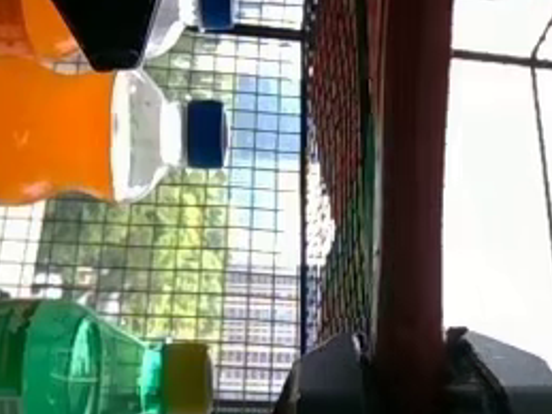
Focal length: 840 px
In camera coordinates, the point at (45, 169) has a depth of 31.7 centimetres.
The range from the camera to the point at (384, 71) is 8.6 centimetres.
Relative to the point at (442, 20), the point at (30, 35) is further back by 28.6 centimetres.
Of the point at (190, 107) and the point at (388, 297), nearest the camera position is the point at (388, 297).
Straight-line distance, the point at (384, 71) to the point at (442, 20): 0.7 centimetres.
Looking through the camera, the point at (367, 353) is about 8.8 centimetres away.
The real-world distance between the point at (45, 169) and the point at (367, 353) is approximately 25.0 centimetres.
